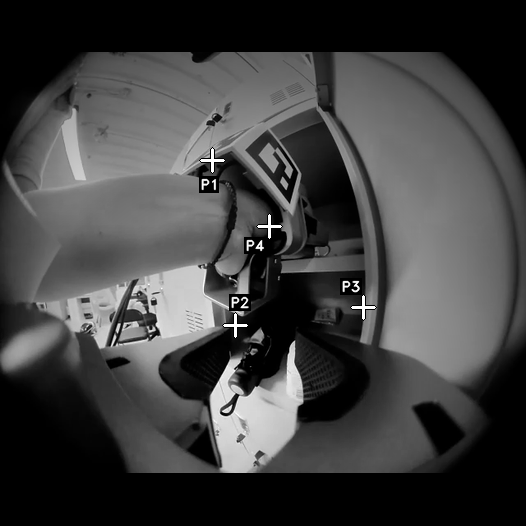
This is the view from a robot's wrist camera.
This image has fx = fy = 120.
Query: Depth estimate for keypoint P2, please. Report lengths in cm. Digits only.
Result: 28.6
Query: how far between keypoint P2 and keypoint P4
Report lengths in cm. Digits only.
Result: 27.0
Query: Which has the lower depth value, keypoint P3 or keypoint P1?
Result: keypoint P1
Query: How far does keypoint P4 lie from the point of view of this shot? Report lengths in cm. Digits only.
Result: 10.1
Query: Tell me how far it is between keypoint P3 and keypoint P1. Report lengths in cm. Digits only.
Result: 57.0
